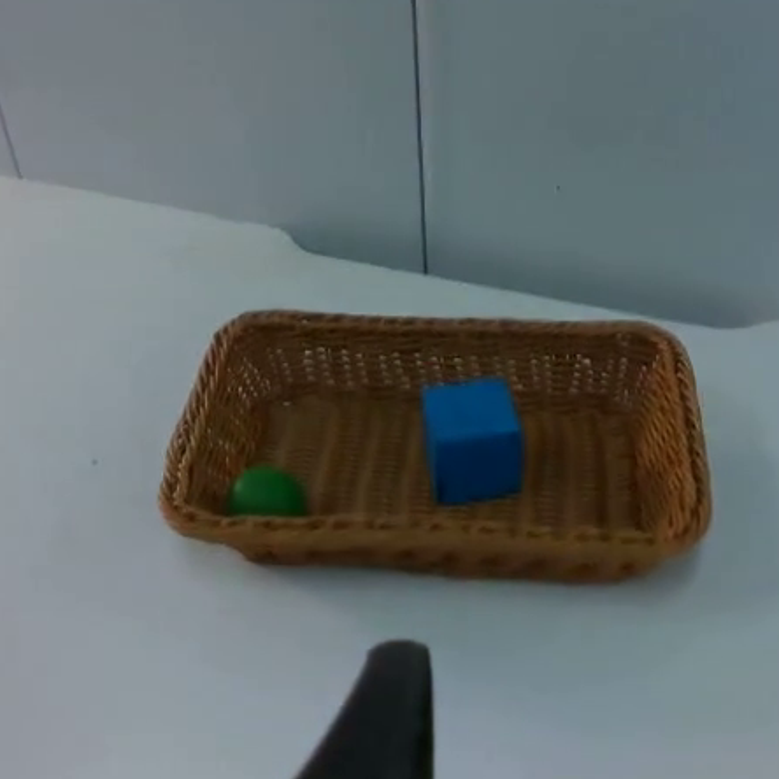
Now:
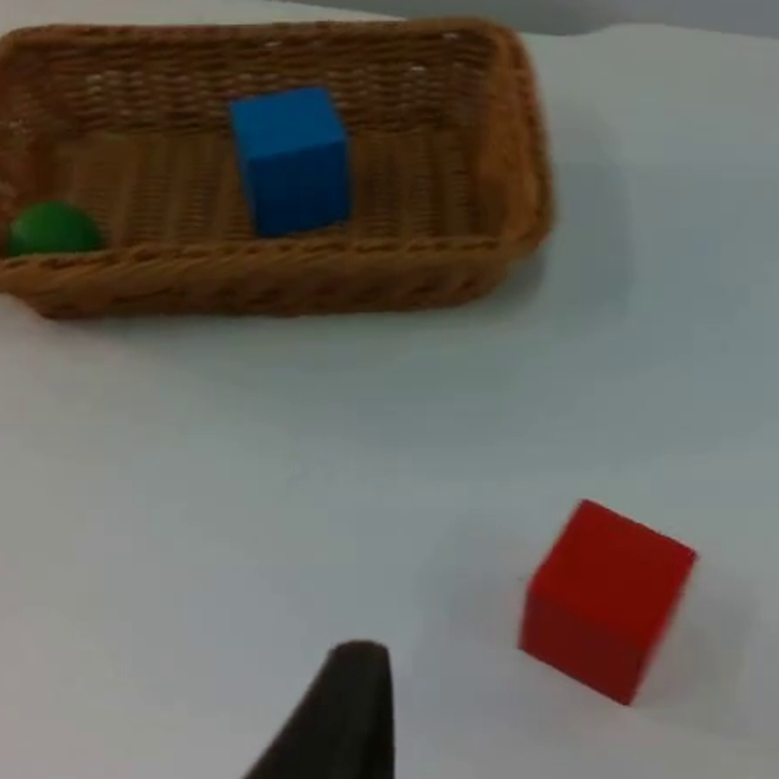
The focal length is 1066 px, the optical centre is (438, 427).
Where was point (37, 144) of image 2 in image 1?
[255, 406]
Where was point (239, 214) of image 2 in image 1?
[421, 480]
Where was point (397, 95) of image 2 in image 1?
[568, 382]
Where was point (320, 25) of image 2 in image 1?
[503, 323]
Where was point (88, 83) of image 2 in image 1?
[302, 357]
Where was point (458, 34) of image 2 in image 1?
[626, 335]
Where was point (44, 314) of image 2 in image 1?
[251, 559]
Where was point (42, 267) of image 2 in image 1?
[257, 527]
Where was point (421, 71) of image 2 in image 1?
[591, 363]
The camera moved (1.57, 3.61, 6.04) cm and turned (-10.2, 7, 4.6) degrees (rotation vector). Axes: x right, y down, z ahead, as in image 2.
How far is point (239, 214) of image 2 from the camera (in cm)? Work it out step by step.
Match in image 1: (421, 480)
Lens distortion: small
Corrected for the turn = (421, 480) rotated by (10.2, -7, -4.6) degrees = (286, 296)
Shift in y = 296 - 214 = 82 px
Pixels from centre = 296 - 427 = -131 px
Depth = (focal length · move down - pixels from centre · move ahead) / shift = (1066 · 3.61 - (-131) · 6.04) / 82 = (3848.26 - (-791.24)) / 82 = 4639.5 / 82 = 56.6 cm
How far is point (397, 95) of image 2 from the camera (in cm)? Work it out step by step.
Match in image 1: (568, 382)
Lens distortion: small
Corrected for the turn = (568, 382) rotated by (10.2, -7, -4.6) degrees = (427, 184)
Shift in y = 184 - 95 = 89 px
Pixels from centre = 184 - 427 = -243 px
Depth = (focal length · move down - pixels from centre · move ahead) / shift = (1066 · 3.61 - (-243) · 6.04) / 89 = (3848.26 - (-1467.72)) / 89 = 5315.98 / 89 = 59.7 cm
